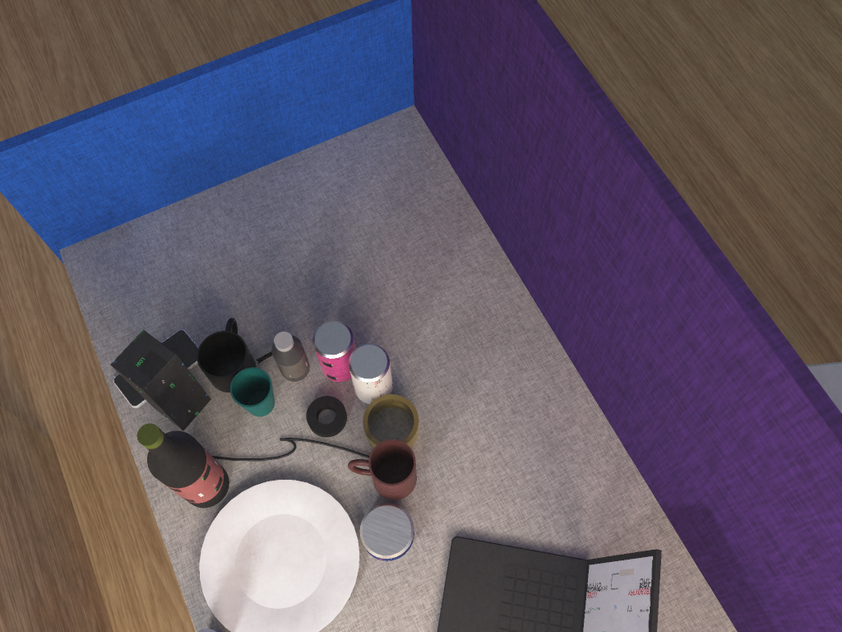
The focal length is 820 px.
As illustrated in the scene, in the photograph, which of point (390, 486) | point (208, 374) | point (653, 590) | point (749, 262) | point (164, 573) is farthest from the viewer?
point (749, 262)

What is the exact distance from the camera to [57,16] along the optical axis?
2811 mm

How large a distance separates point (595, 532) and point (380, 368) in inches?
17.03

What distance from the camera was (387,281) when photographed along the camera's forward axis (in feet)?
4.891

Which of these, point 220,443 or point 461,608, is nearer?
point 461,608

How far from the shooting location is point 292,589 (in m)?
1.270

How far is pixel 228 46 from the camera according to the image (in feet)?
9.023

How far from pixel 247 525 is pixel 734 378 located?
786 mm

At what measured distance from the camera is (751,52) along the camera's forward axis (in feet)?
8.917

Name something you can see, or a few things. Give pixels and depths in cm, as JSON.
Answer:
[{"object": "plate", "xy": [279, 559], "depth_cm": 128.9}]

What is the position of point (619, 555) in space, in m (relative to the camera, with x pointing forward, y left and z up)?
(1.188, -0.289, -0.349)

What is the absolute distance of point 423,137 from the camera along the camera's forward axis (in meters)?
1.620

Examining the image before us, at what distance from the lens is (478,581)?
1265 mm

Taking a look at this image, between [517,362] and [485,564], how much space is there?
348 millimetres

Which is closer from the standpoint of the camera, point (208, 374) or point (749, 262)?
point (208, 374)

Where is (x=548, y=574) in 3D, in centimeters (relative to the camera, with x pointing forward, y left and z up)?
(126.7, -19.7, -40.1)

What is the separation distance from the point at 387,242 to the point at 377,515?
51.1cm

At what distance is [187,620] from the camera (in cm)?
201.1
